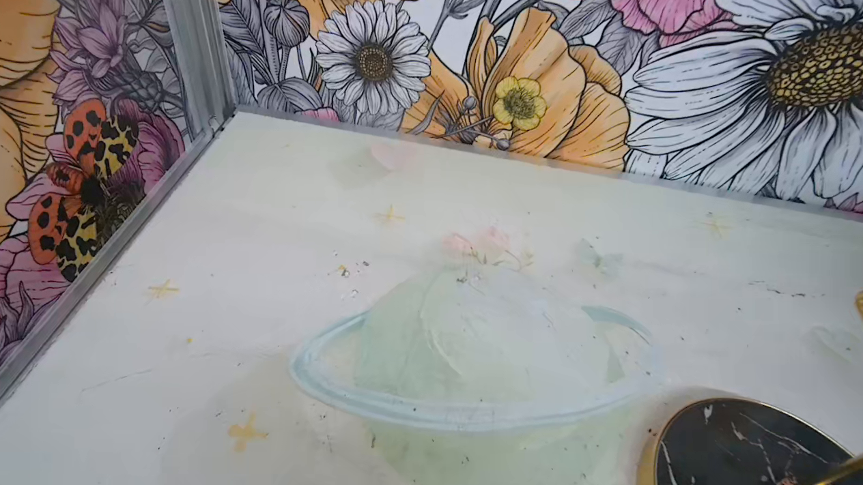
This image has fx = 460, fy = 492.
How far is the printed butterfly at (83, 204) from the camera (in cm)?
38.9
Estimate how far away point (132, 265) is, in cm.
36.5
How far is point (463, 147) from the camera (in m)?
0.535
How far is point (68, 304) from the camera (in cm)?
37.8
